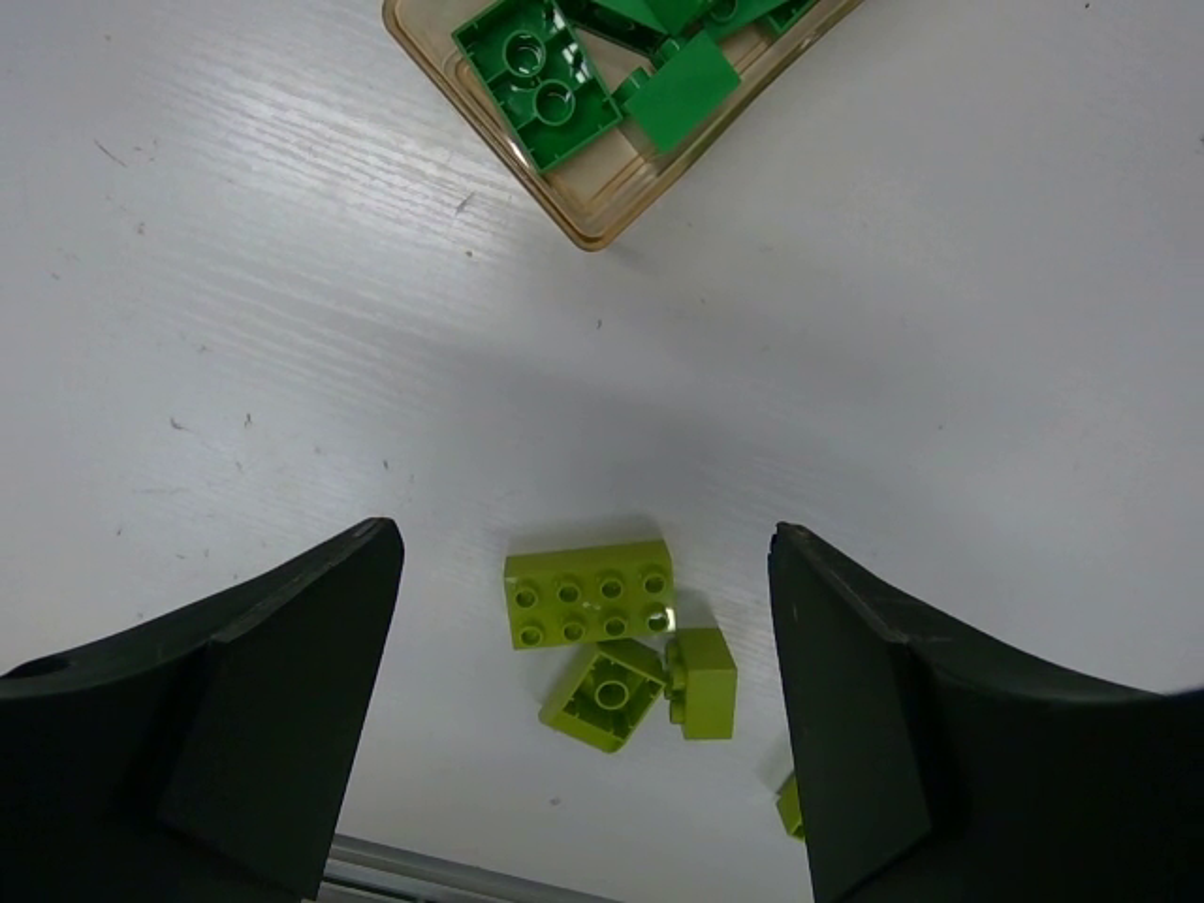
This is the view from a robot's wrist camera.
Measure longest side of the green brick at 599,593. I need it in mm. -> 61
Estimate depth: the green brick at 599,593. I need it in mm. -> 274
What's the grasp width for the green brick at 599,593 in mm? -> 34
